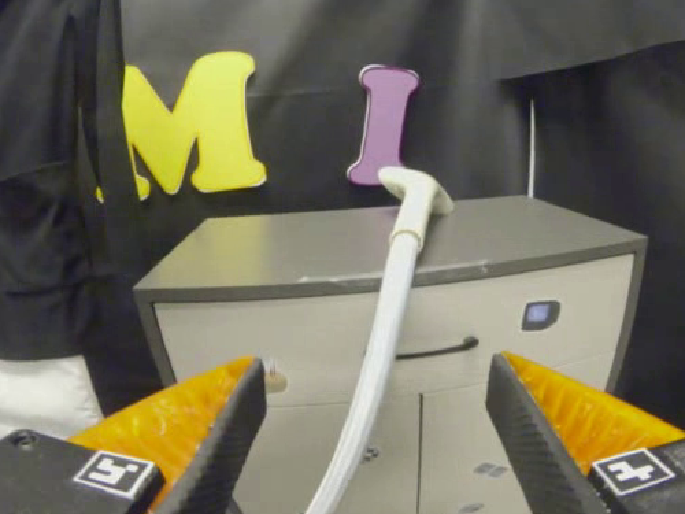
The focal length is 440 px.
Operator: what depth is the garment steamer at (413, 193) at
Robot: 48.8 cm
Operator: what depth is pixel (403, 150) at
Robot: 96.7 cm
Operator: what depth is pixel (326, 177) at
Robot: 93.2 cm
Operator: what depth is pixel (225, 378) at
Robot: 13.8 cm
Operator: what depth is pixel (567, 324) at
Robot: 43.8 cm
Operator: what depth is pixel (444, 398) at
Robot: 45.6 cm
